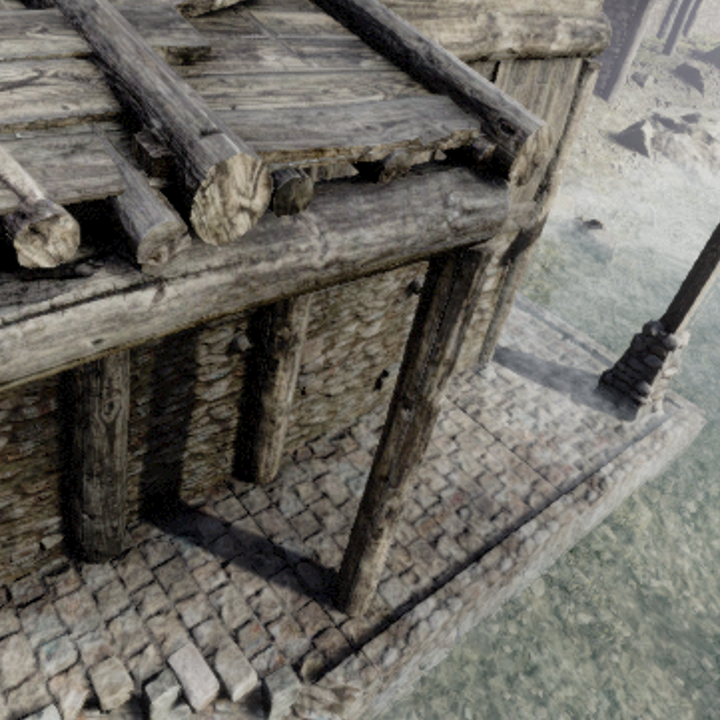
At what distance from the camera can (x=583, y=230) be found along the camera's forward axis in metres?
16.4

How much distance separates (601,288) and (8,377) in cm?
1461

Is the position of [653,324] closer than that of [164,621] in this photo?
No

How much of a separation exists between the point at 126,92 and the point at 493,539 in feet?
23.7

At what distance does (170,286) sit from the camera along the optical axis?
8.87ft

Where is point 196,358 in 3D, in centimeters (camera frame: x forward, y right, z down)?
(640, -169, -4)

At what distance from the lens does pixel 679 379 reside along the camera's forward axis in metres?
13.5

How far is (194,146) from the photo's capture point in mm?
2569

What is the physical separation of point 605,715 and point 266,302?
7.50 meters

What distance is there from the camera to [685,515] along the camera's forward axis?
10.9 meters

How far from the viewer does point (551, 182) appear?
30.5 ft

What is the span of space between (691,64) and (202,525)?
2650 centimetres

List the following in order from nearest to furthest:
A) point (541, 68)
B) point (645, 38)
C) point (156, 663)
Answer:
point (156, 663), point (541, 68), point (645, 38)

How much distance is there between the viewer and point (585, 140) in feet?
66.2

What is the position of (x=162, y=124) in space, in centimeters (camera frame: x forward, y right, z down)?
(265, -87, -104)

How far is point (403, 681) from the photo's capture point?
761cm

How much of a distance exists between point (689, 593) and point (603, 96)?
17840 millimetres

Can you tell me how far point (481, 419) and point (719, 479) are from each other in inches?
180

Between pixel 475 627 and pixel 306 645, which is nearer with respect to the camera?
pixel 306 645

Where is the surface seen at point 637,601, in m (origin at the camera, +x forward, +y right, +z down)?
(9.55, 3.76, 3.28)

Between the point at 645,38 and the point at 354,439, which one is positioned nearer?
the point at 354,439

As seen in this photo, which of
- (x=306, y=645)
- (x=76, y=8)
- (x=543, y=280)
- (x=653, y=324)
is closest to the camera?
(x=76, y=8)

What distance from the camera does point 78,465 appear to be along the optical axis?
19.2 feet
